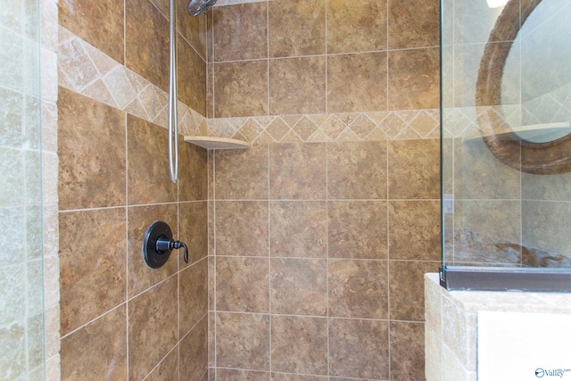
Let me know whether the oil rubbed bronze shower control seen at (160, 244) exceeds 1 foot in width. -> no
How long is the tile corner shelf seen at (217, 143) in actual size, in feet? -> 1
